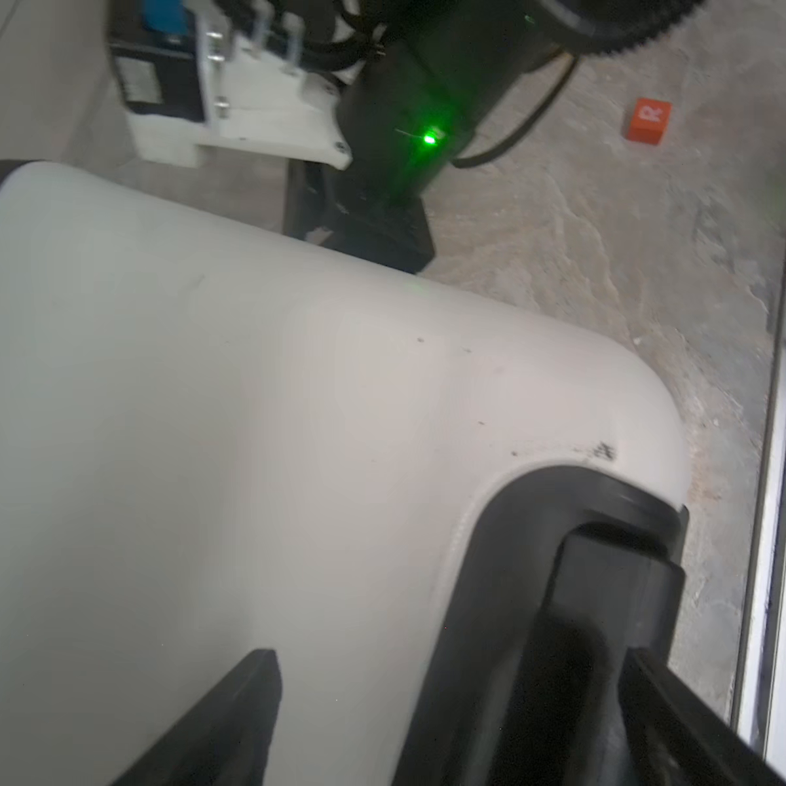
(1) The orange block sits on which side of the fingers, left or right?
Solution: Right.
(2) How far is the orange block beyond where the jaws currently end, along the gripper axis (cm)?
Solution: 39 cm.
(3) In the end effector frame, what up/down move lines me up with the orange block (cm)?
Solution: Up: 12 cm.
